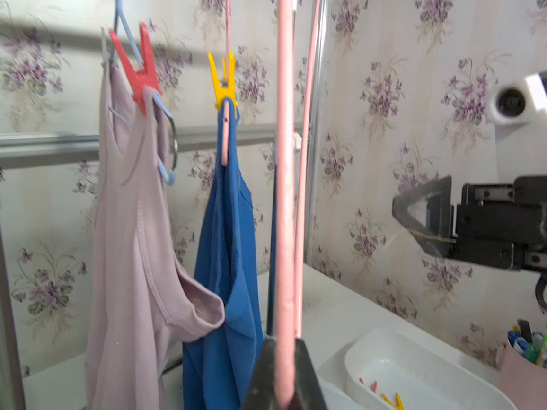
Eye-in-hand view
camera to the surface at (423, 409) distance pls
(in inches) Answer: It's roughly 22.0 inches from the lens.
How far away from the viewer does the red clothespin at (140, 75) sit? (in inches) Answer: About 8.3 inches.
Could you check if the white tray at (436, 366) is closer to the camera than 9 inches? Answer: No
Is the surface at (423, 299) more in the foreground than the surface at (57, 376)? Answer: No
